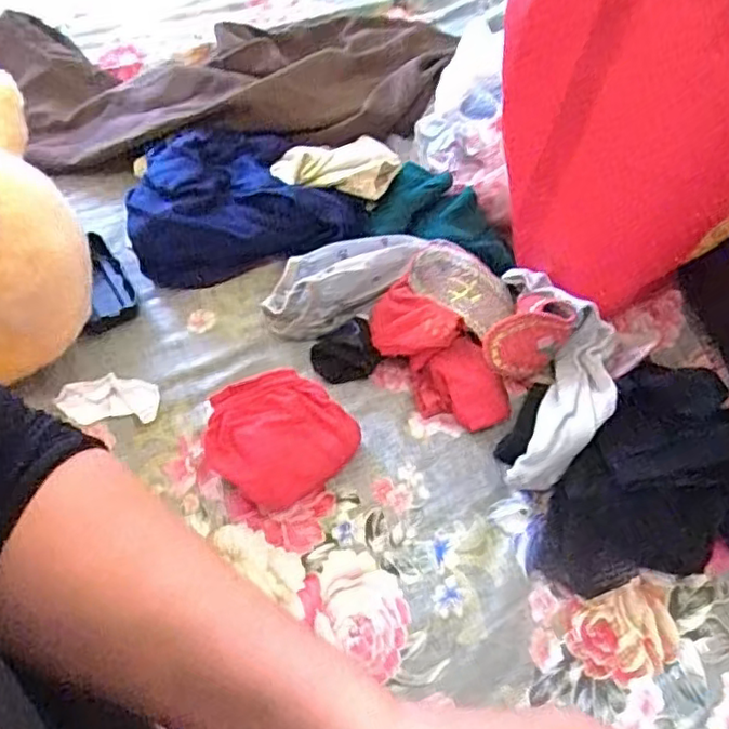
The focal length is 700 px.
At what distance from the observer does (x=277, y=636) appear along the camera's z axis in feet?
0.869

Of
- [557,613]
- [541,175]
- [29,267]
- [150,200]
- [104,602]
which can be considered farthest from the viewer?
[150,200]

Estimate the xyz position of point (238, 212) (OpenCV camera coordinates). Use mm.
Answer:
(-110, -132, 613)

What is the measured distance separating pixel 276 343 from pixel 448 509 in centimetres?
20.4

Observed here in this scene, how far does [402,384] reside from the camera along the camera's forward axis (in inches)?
22.40

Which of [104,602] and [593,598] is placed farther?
[593,598]

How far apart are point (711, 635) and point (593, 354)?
0.688 feet

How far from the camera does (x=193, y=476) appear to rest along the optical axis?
0.523 meters

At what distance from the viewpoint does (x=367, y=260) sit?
1.857 ft

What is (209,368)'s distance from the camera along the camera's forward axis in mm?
584

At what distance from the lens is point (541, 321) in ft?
1.726

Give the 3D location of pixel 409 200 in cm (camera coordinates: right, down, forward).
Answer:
(4.1, -14.9, 64.1)

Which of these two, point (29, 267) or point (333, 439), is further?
point (333, 439)

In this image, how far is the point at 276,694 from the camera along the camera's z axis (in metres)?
0.250

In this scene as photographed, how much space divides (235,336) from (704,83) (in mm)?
392

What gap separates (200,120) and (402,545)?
1.432 ft

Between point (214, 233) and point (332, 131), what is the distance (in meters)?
0.173

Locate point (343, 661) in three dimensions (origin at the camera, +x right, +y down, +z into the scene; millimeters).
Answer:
(-8, 112, 265)

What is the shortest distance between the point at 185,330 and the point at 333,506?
0.699ft

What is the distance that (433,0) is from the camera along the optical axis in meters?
0.948

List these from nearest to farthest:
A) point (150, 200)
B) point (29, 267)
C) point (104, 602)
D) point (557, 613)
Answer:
point (104, 602)
point (29, 267)
point (557, 613)
point (150, 200)

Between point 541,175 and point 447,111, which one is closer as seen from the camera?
point 541,175

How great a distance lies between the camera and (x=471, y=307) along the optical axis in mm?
571
